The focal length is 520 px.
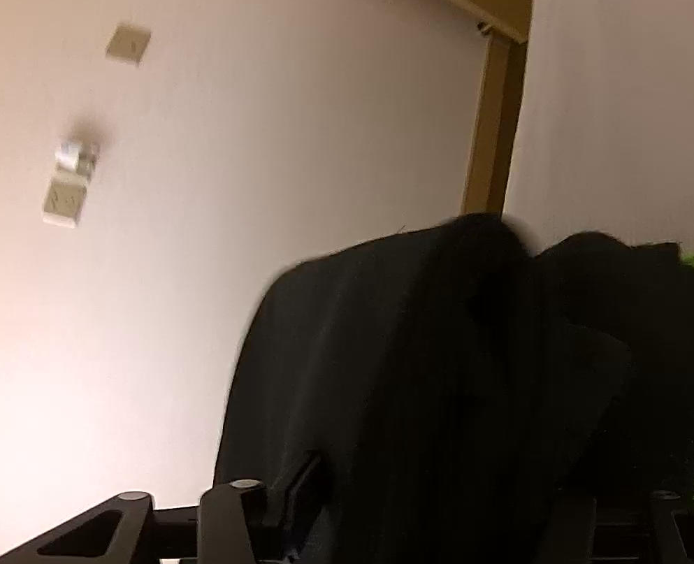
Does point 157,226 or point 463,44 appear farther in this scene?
point 463,44

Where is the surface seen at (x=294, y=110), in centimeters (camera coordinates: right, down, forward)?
(-13.5, -42.9, 124.7)

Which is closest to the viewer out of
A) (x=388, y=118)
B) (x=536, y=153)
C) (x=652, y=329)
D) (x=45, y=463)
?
(x=652, y=329)

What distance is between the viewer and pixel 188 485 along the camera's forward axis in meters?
1.107

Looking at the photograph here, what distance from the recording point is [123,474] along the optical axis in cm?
105.0

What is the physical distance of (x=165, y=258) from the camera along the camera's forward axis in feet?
3.665

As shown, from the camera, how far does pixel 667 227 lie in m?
0.245

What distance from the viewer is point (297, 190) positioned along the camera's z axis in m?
1.246

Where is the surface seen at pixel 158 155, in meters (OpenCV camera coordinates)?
(-0.431, -0.295, 1.115)

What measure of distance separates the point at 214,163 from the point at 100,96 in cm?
32.8

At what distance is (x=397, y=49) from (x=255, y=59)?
1.349 ft

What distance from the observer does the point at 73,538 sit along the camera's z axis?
7.4cm

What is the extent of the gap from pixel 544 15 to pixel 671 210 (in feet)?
0.741

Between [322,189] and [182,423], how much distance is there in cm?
64.4

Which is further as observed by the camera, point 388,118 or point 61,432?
point 388,118

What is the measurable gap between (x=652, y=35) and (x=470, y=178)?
1.200 m

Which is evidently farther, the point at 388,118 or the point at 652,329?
the point at 388,118

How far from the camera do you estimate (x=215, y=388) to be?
1149mm

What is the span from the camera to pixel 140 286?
42.99 inches

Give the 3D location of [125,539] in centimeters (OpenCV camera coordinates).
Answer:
(-3.6, 3.9, 7.0)

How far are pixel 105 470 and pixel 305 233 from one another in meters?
0.728

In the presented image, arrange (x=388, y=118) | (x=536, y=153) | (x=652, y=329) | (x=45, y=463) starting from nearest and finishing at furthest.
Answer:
(x=652, y=329) < (x=536, y=153) < (x=45, y=463) < (x=388, y=118)

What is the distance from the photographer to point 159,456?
1.087m
